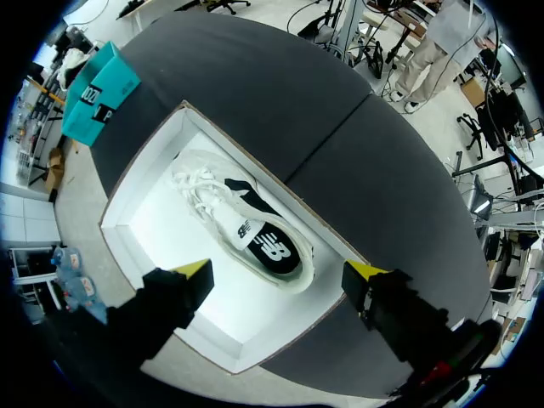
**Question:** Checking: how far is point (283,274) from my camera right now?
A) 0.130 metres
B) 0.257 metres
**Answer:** B) 0.257 metres

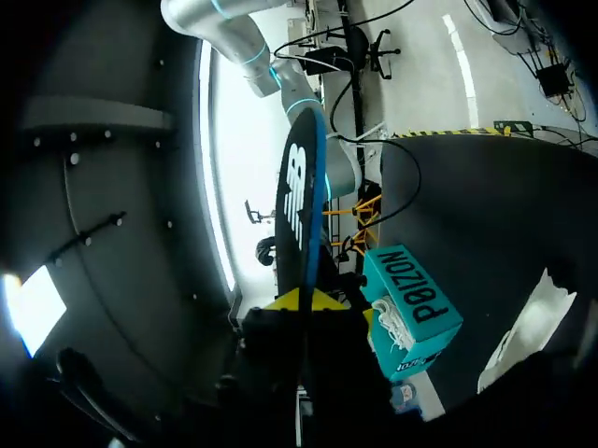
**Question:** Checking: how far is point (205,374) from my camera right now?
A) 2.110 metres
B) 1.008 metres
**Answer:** A) 2.110 metres

